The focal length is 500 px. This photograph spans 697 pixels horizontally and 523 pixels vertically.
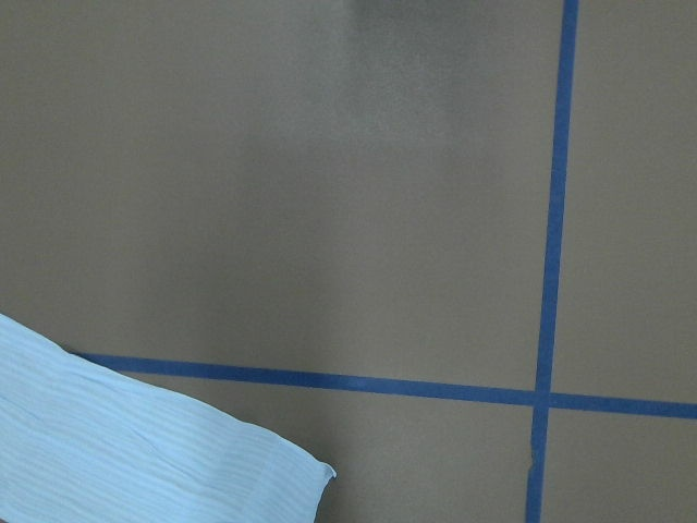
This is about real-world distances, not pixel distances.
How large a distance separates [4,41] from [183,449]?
0.985ft

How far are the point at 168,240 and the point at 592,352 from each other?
0.942ft

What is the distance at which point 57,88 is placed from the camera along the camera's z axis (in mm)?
339

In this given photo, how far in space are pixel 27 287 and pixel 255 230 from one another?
158mm

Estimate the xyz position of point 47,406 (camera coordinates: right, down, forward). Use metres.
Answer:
(-0.200, 0.097, 0.332)

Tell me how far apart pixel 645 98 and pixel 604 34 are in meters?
0.050

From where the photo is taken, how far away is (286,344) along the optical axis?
13.03 inches

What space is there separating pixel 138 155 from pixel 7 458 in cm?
22.0

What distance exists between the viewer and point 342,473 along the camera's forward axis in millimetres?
329

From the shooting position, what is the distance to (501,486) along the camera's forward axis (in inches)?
12.82

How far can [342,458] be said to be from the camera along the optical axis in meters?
0.329

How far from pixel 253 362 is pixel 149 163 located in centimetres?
14.9

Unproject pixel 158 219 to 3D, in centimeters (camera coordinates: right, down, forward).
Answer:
(-12.7, -2.7, 33.4)

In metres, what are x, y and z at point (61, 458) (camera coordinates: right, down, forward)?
(-0.191, 0.131, 0.332)

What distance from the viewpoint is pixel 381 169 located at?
13.04 inches

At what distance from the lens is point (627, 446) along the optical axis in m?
0.324

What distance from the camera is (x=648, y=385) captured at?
32.4cm

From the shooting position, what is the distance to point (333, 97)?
0.333 meters
